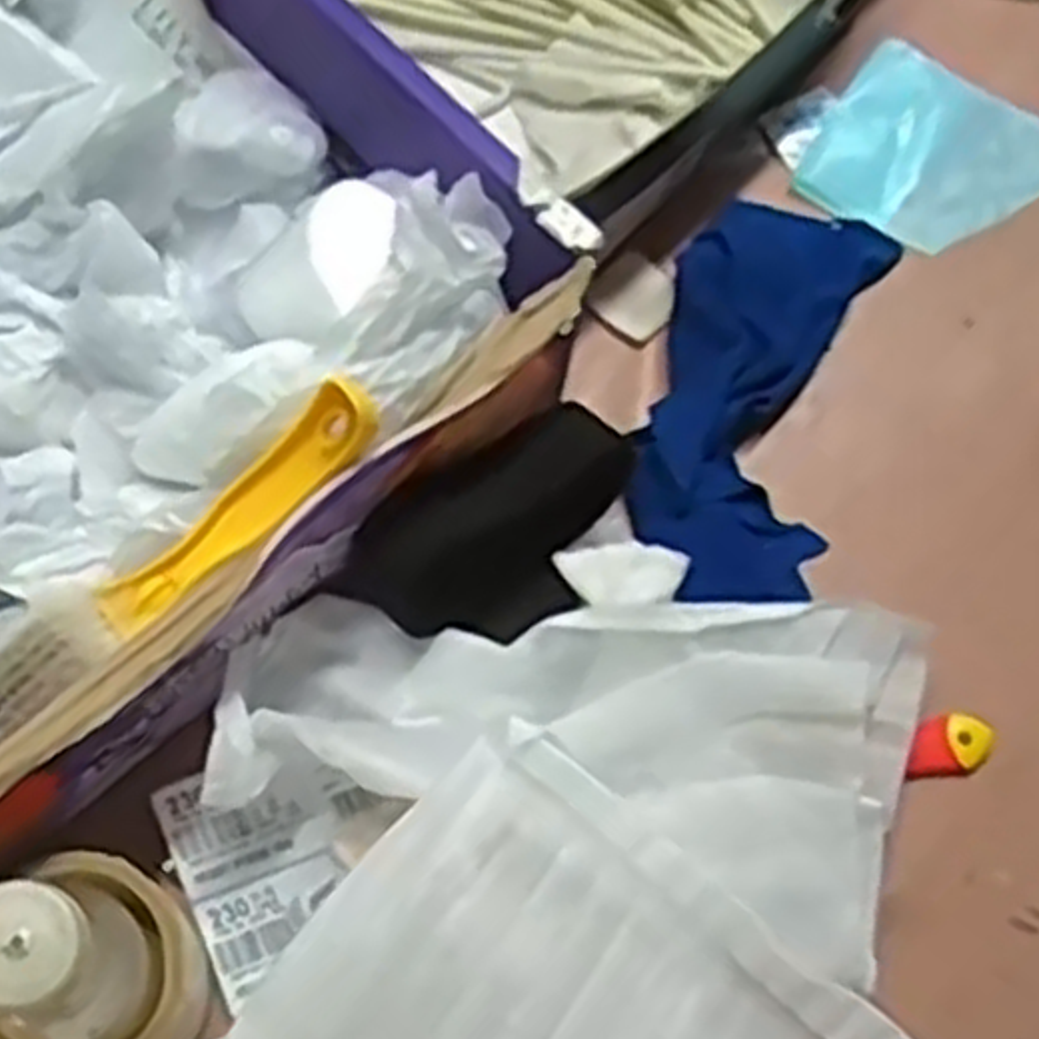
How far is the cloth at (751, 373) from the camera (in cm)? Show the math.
Opposite edges: (797, 213), (699, 602)
Real size ~ 19.1 cm
Apparent size = sqrt((797 - 699)**2 + (602 - 213)**2) = 401 px
Focal length ~ 1430 px
Depth = focal length * real size / apparent size = 1430 * 19.1 / 401 = 68.1 cm
